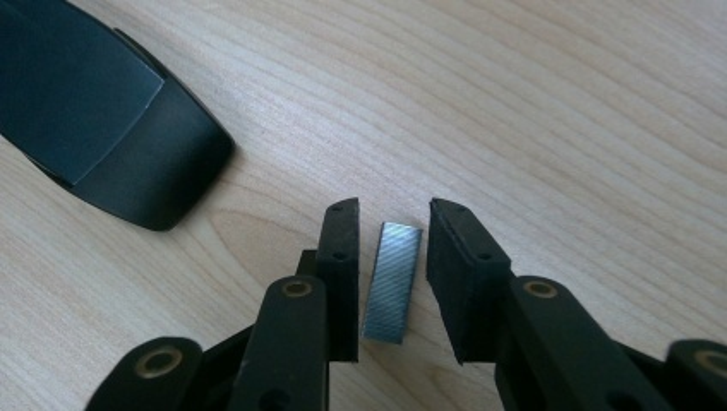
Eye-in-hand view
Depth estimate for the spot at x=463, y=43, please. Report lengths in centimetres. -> Close to 13.1 cm.
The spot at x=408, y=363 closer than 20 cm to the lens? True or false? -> True.
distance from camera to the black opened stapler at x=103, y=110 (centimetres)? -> It's about 11.4 cm away.
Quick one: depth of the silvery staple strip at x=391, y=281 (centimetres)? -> Depth: 10.4 cm.
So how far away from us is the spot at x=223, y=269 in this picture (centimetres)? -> Looks like 12.2 cm.
